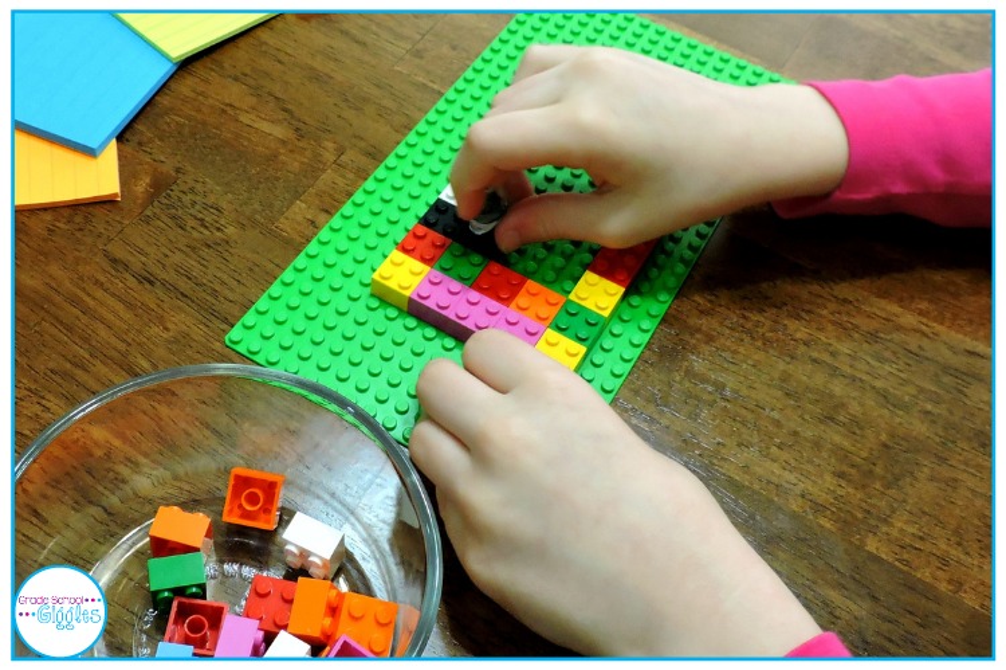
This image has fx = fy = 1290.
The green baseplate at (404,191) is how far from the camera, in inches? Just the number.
19.1
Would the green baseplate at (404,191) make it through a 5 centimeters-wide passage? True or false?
False.
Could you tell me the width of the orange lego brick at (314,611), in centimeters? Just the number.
1.4
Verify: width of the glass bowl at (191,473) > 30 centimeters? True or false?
False.
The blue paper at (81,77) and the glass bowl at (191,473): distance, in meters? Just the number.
0.174
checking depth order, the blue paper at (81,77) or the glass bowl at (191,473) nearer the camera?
glass bowl
